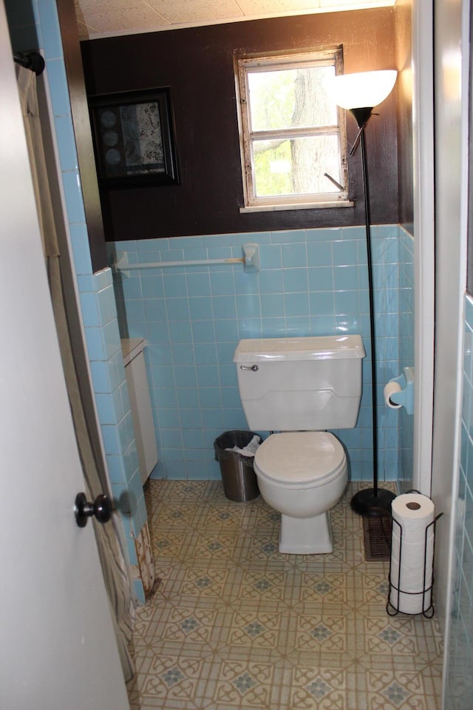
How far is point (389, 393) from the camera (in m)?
2.367
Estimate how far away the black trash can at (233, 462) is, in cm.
301.2
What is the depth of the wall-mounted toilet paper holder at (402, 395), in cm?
230.7
